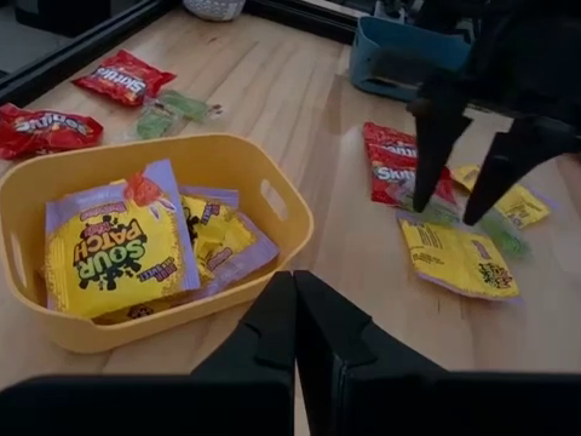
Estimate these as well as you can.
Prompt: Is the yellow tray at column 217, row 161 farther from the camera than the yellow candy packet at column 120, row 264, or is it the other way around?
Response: the yellow tray

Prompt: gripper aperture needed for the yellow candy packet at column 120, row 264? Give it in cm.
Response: 7.3 cm

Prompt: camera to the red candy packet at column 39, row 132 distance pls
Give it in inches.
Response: 11.6 in

